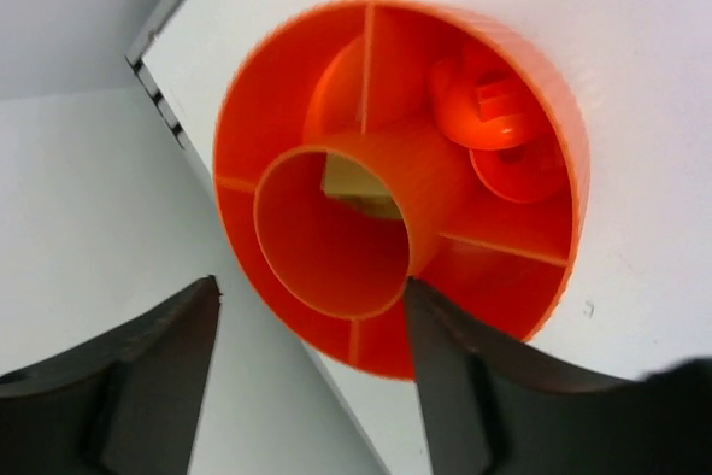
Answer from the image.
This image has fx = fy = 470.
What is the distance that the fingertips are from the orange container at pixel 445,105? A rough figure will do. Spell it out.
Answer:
Nine centimetres.
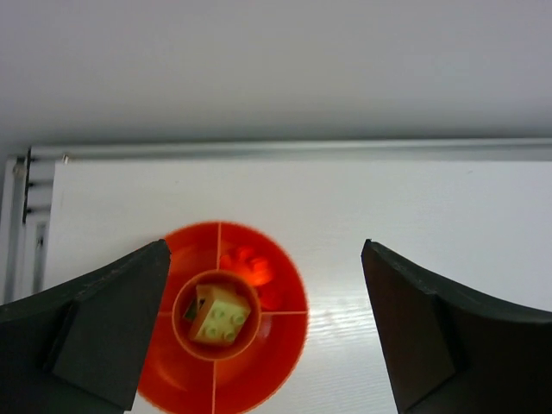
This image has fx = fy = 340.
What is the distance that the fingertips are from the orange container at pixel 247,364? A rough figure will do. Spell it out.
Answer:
Nineteen centimetres.
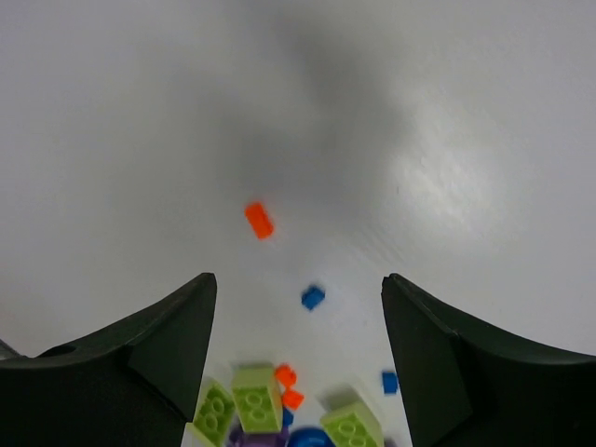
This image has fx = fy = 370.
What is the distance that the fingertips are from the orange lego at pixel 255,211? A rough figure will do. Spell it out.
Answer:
Eleven centimetres.
